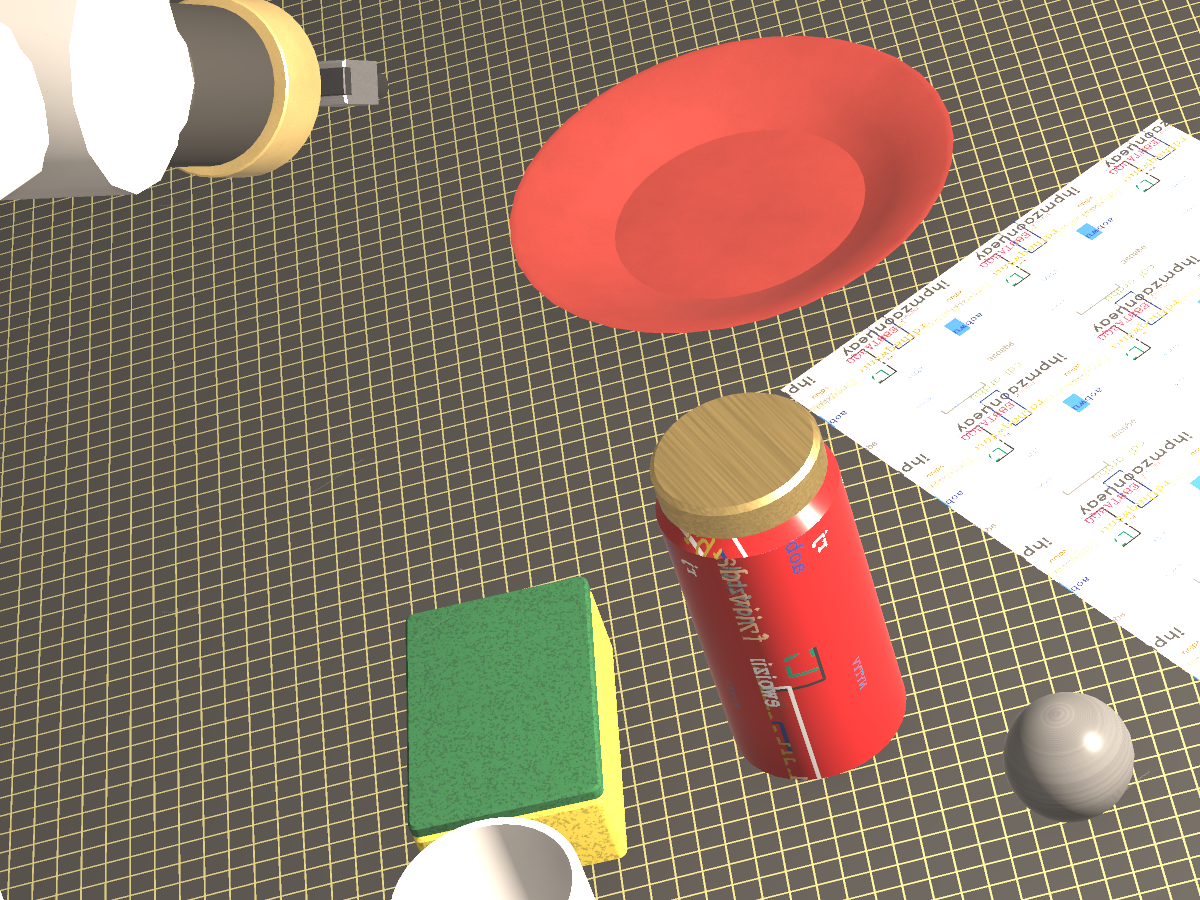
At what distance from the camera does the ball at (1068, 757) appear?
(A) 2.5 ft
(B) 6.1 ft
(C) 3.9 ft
C
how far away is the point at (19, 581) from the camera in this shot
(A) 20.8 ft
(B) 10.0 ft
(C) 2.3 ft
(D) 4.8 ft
D
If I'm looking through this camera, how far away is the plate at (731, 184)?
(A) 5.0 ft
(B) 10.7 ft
A
